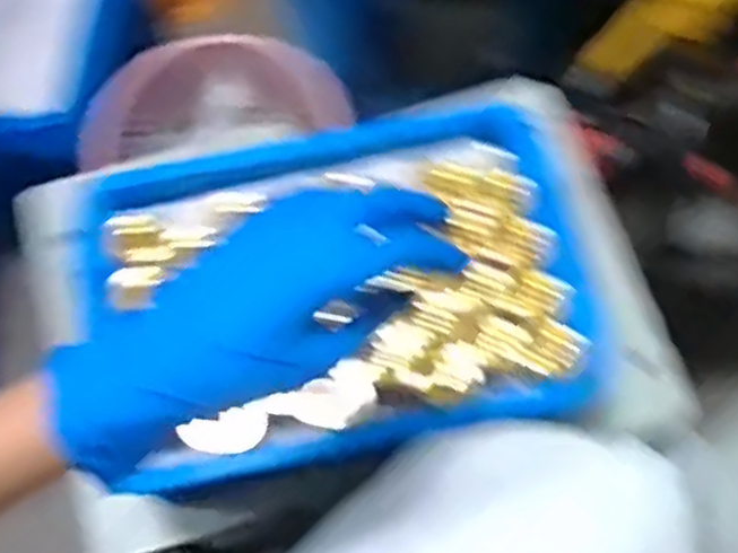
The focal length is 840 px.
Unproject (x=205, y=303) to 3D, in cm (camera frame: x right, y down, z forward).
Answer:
(-7.0, 1.1, 36.2)

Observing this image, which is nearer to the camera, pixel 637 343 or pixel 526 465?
pixel 526 465

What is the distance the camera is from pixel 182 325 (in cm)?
36.0

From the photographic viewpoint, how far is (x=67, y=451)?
1.125 feet

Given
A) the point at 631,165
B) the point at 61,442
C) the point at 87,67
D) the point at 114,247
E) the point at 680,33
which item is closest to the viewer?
the point at 61,442

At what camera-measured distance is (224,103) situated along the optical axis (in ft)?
3.405

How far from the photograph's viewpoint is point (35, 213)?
2.459 ft

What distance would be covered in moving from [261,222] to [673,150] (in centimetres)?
58.3

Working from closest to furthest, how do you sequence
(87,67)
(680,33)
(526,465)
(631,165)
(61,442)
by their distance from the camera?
(61,442), (526,465), (680,33), (631,165), (87,67)

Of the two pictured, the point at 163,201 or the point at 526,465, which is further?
the point at 163,201

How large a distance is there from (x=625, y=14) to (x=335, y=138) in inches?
10.81

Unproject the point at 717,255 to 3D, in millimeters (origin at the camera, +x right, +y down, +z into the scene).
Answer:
(376, -23, 900)

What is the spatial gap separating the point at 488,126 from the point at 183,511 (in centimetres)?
38.2

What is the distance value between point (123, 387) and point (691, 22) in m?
0.563

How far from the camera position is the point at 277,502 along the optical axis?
660 millimetres

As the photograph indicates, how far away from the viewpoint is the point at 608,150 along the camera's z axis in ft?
2.751

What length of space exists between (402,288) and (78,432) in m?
0.145

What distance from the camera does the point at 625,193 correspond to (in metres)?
0.852

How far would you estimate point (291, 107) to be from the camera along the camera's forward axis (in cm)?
103.9

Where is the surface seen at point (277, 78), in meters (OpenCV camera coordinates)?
(-0.112, -0.242, 1.034)

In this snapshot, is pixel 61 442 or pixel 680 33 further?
pixel 680 33

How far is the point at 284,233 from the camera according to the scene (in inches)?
14.27

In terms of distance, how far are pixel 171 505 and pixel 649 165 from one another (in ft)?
1.801
